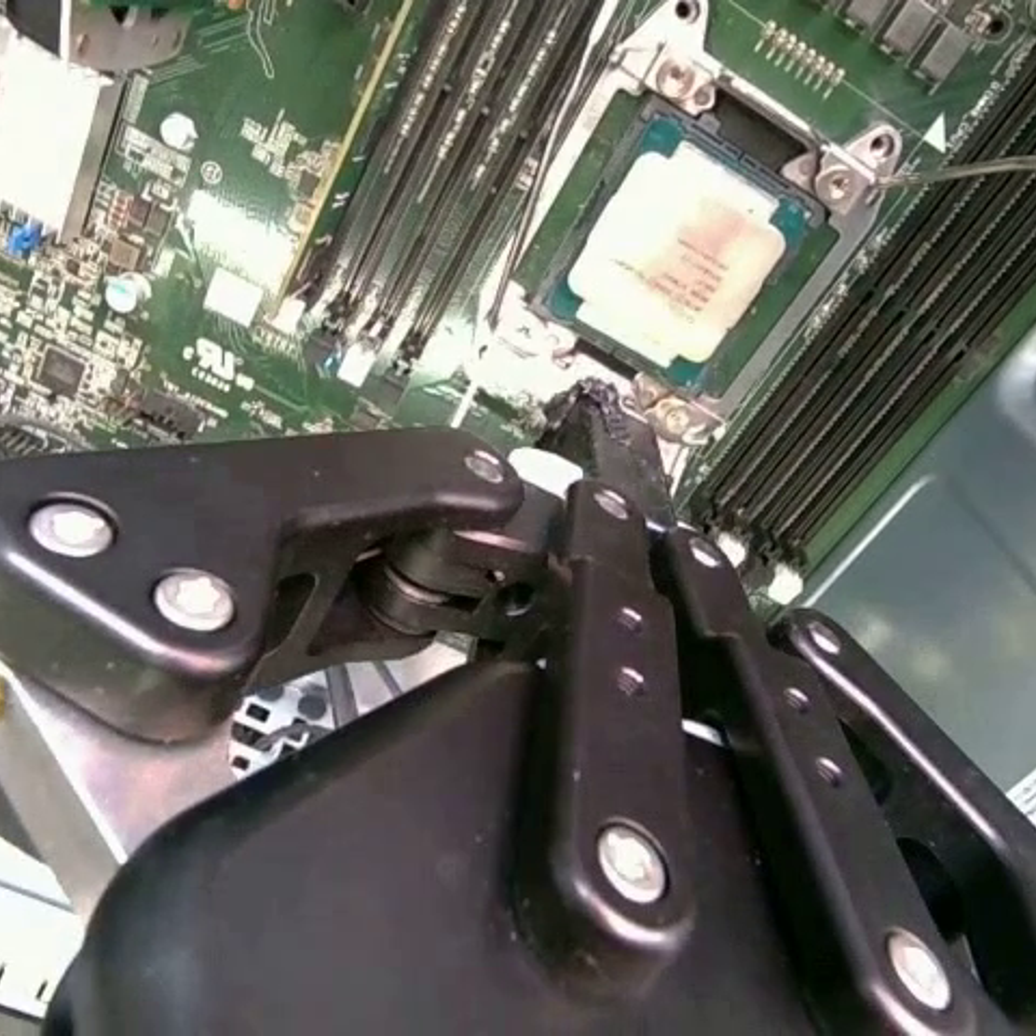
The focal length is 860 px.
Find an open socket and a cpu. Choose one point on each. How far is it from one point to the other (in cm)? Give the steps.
Open socket: pixel (834, 186), depth ≈ 20.6 cm
Cpu: pixel (702, 247), depth ≈ 21.1 cm
Offset in the image plane ≈ 3.4 cm
Depth offset = 21.1 - 20.6 = 0.5 cm
Total distance = √(offset in the image plane² + depth offset²) = √(3.4² + 0.5²) = 3.4 cm
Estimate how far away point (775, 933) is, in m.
0.075
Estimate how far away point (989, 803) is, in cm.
10.6
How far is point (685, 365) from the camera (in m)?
0.230
